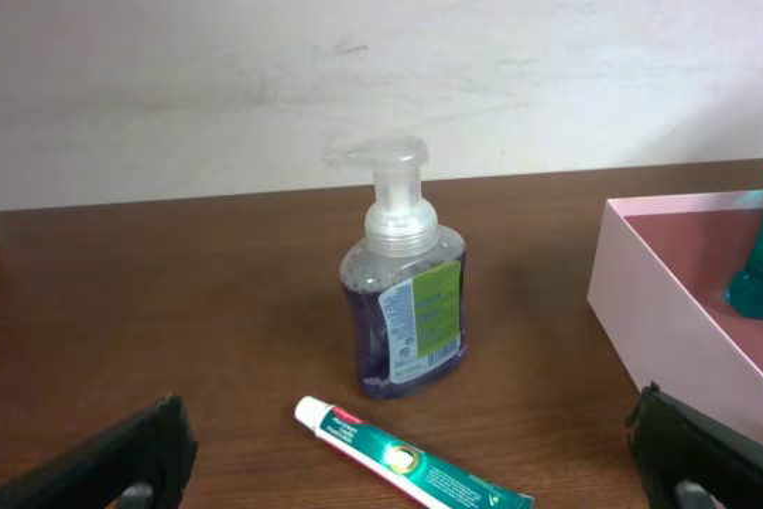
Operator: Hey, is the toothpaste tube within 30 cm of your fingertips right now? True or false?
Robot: True.
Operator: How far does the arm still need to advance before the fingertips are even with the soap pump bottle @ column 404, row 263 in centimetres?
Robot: 15.6 cm.
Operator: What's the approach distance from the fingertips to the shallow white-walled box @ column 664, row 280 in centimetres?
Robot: 15.6 cm.
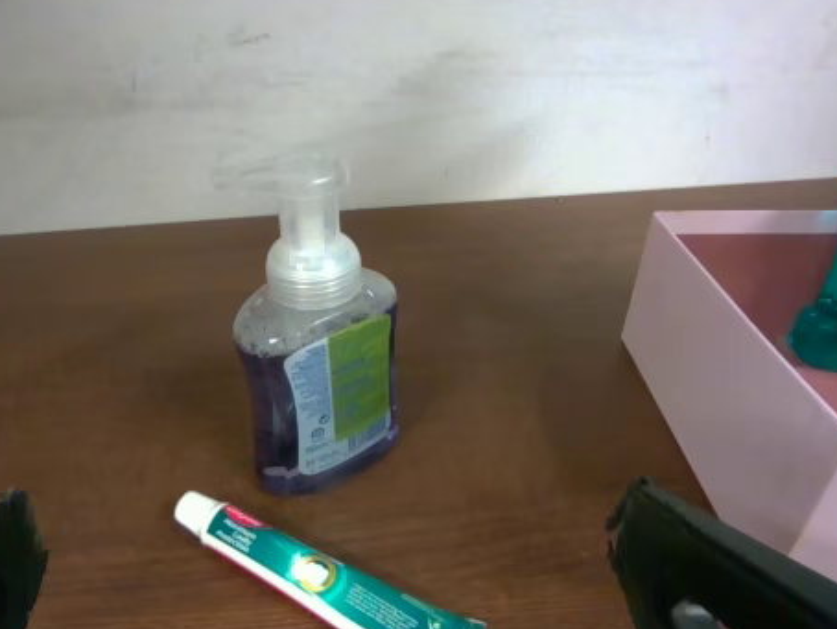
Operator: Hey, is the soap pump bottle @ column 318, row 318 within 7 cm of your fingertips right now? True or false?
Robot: False.
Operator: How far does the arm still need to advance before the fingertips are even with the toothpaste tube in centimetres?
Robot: 9.3 cm.
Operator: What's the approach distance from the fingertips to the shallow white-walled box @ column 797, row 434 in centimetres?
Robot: 10.4 cm.
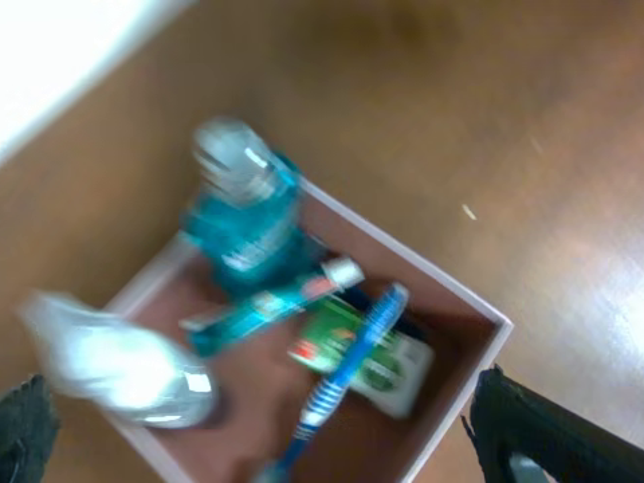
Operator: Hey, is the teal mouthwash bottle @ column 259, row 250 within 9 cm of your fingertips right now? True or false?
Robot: False.
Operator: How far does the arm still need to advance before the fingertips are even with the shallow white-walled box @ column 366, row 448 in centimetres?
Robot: 14.6 cm.
